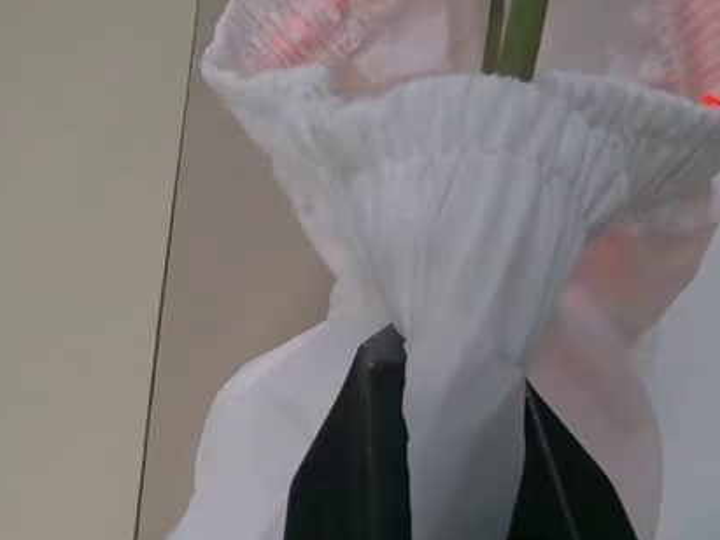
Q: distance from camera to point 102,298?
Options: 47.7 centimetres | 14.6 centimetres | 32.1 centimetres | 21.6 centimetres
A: 32.1 centimetres
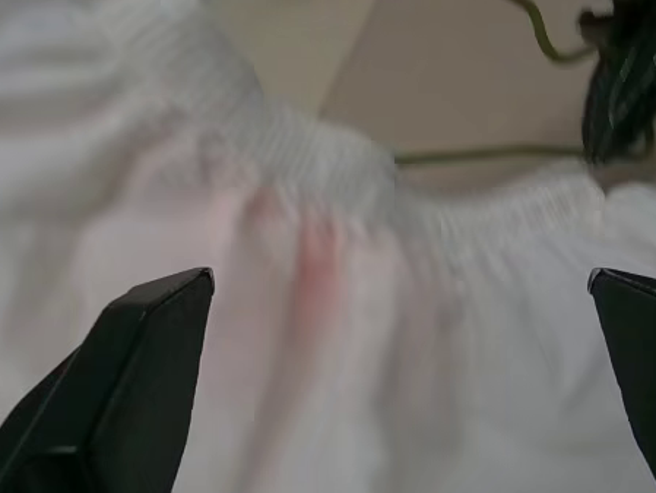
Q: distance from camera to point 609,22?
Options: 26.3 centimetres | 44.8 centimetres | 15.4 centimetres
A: 26.3 centimetres
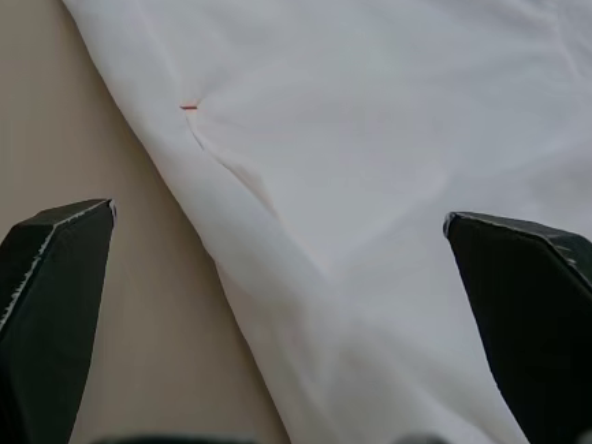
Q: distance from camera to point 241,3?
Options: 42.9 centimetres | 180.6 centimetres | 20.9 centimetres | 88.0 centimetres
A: 20.9 centimetres
